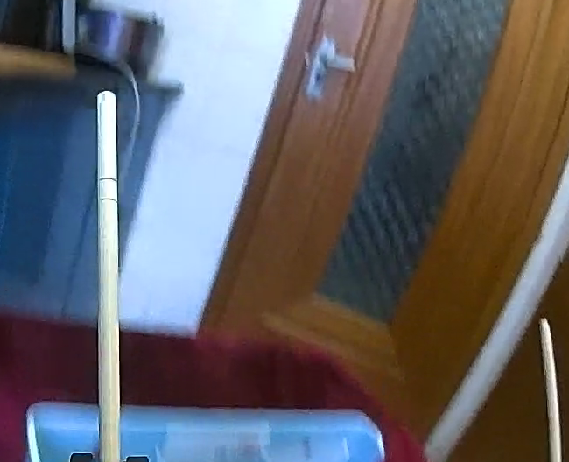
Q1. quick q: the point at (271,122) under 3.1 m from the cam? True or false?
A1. True.

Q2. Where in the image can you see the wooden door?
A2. (433,100)

